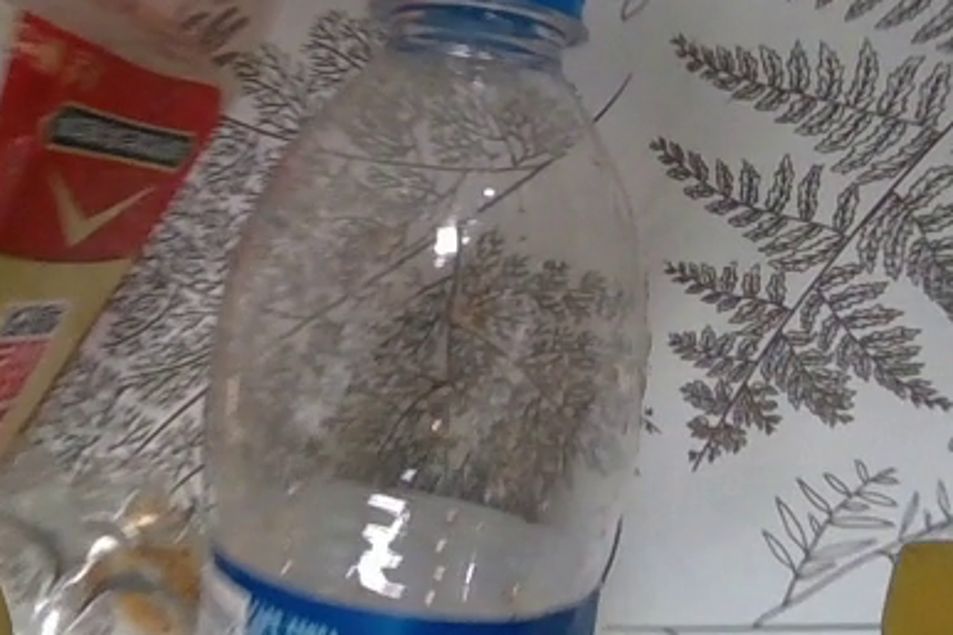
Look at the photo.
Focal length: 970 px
Which direction along each gripper axis, and how far, to get the fingertips on the blue-labelled bottle? Roughly is fine.
Answer:
Left: 0 cm; up: 0 cm; forward: 3 cm.
